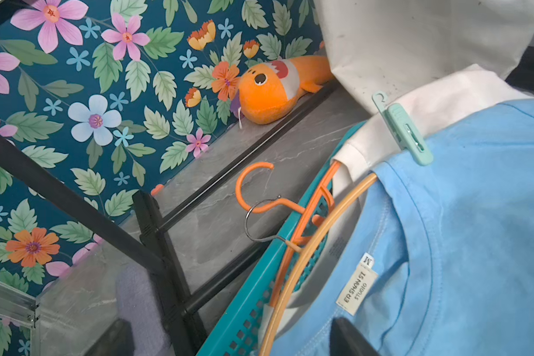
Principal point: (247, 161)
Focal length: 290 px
Estimate the position of the pale green clothespin with respect to the gripper's fingertips: three numbers x, y, z in cm, camera axes x right, y down, z forward. -> (15.2, -8.4, 17.1)
